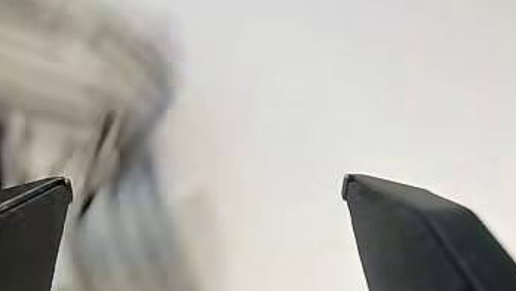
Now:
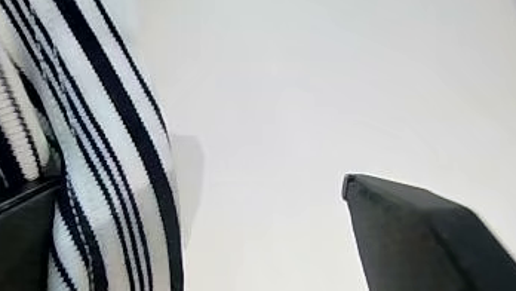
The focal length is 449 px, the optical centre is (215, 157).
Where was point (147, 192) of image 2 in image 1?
moved
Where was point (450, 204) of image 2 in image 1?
on the gripper
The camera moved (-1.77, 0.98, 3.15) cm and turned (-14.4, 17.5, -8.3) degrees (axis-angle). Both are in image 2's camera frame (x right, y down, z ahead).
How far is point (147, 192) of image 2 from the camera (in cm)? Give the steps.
Same point in image 1: it moved, so can't triangulate
Estimated depth ≈ 10.0 cm
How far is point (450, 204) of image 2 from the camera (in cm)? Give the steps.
Same point in image 1: it moves with the camera, so can't triangulate
Estimated depth ≈ 7.3 cm
